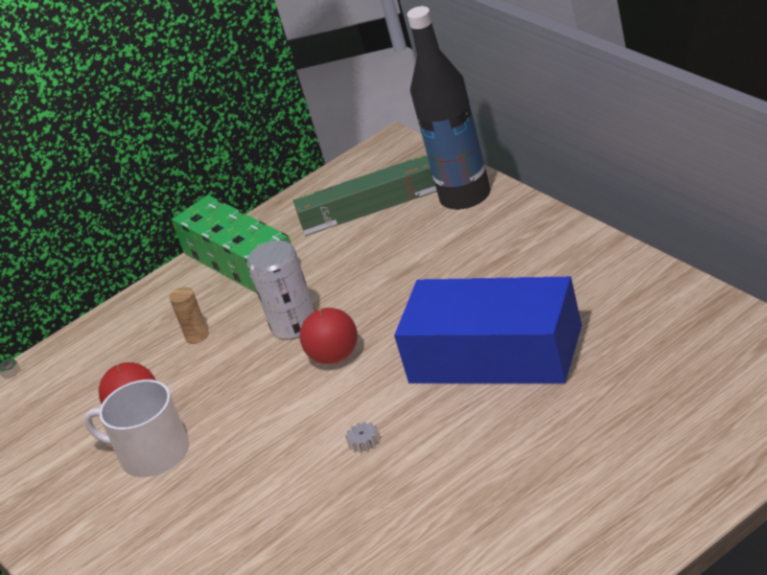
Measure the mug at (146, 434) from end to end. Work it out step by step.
Real size ≈ 12.2 cm
Opposite edges: (114, 392), (172, 467)
Size in pixels = √((172 - 114)² + (467 - 392)²) = 95 px
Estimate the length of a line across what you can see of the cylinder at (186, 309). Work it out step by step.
Real size ≈ 8.1 cm
Opposite edges: (178, 288), (199, 342)
Size in pixels = √((199 - 178)² + (342 - 288)²) = 58 px
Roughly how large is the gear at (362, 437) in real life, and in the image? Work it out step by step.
Real size ≈ 4.0 cm
Opposite edges: (347, 443), (378, 432)
Size in pixels = √((378 - 347)² + (443 - 432)²) = 33 px
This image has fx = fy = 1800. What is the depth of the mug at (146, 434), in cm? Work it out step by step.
Distance from the camera = focal length · real size / size in pixels = 1800 · 12.2 / 95 = 231.2 cm
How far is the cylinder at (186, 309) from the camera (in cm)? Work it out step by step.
Distance from the camera = focal length · real size / size in pixels = 1800 · 8.1 / 58 = 251.4 cm
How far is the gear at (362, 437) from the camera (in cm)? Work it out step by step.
Distance from the camera = focal length · real size / size in pixels = 1800 · 4.0 / 33 = 218.2 cm
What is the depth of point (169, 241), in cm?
298.4
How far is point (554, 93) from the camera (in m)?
2.509
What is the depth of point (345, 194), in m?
2.578
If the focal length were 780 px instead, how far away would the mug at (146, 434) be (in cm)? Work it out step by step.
Distance from the camera = focal length · real size / size in pixels = 780 · 12.2 / 95 = 100.2 cm
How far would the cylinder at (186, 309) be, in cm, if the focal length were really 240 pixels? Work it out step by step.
Distance from the camera = focal length · real size / size in pixels = 240 · 8.1 / 58 = 33.5 cm
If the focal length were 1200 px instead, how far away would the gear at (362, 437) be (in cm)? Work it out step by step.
Distance from the camera = focal length · real size / size in pixels = 1200 · 4.0 / 33 = 145.5 cm
